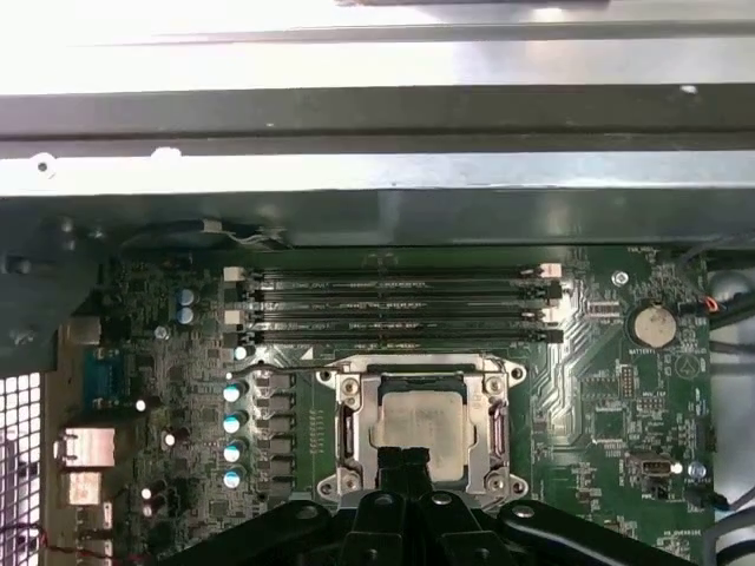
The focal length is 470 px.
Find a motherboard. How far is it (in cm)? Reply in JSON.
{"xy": [546, 370], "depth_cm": 23.0}
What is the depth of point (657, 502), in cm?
22.7
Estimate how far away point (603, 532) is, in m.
0.098
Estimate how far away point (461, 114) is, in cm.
8.3
